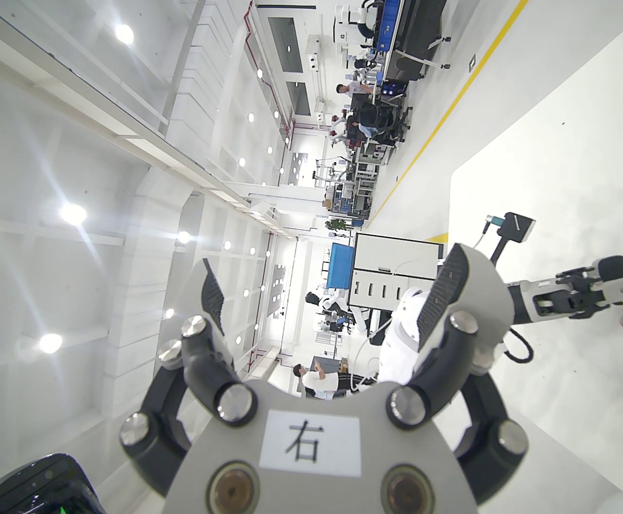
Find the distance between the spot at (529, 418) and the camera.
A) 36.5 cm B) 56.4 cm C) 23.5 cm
A
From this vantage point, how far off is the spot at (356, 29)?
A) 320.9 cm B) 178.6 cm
A
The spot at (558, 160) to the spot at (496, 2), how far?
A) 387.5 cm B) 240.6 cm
B
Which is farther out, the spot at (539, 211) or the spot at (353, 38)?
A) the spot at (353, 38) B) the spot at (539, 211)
A
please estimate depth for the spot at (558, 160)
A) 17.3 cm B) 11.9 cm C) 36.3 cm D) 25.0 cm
C
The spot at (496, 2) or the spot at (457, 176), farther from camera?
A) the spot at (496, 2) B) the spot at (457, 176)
A
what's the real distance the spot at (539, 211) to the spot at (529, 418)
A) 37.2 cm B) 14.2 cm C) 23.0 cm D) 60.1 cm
A
